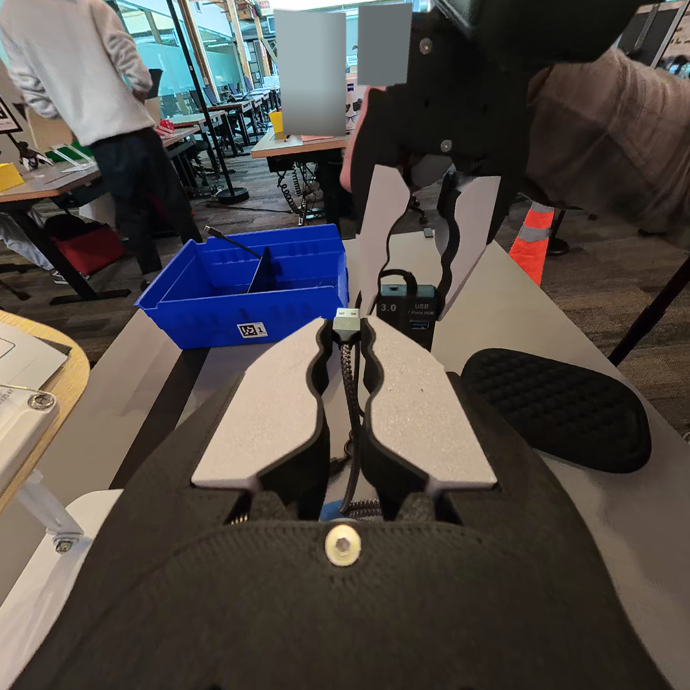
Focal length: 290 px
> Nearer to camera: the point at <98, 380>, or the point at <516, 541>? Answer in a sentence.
It looks like the point at <516, 541> is nearer.
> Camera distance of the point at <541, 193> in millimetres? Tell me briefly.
Roughly 273 mm.
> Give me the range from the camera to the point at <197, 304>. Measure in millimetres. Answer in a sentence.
The camera is 401 mm from the point at <197, 304>.
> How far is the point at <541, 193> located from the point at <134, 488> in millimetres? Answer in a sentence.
The distance is about 358 mm.
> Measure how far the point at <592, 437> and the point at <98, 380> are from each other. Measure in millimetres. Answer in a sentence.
I'd say 649 mm.
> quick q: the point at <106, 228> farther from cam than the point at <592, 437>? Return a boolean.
true
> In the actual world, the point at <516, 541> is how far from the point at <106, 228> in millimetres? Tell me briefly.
Best guess: 3285 mm.
